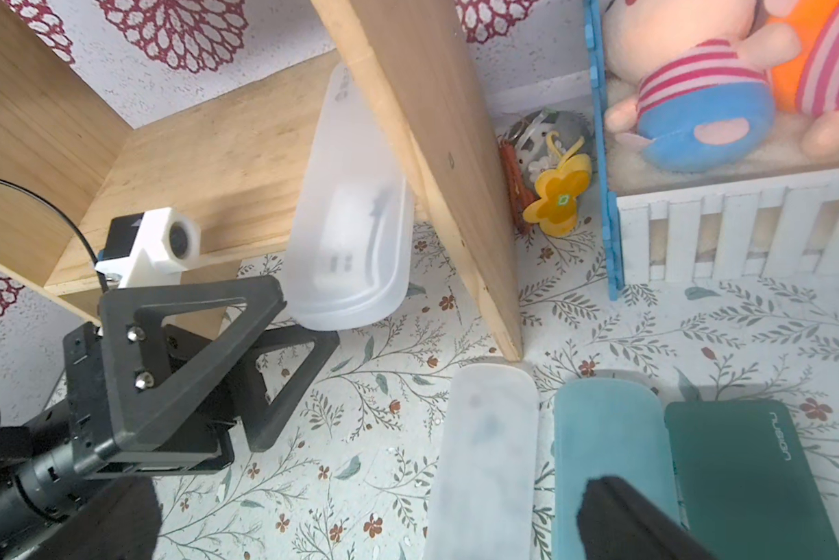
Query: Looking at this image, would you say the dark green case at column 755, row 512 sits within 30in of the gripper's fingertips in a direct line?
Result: yep
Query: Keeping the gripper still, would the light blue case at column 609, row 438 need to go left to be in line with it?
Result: yep
